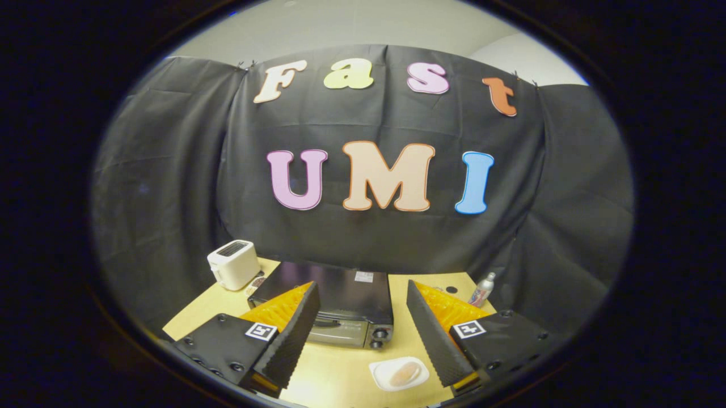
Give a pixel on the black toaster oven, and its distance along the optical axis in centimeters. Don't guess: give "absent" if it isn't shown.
[341, 304], 36.1 cm

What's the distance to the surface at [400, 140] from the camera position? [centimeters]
64.4

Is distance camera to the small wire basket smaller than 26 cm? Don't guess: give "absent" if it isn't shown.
absent

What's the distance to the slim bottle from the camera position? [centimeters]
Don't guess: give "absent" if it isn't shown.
47.3

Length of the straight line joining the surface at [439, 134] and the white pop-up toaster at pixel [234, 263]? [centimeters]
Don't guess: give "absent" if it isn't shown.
95.7

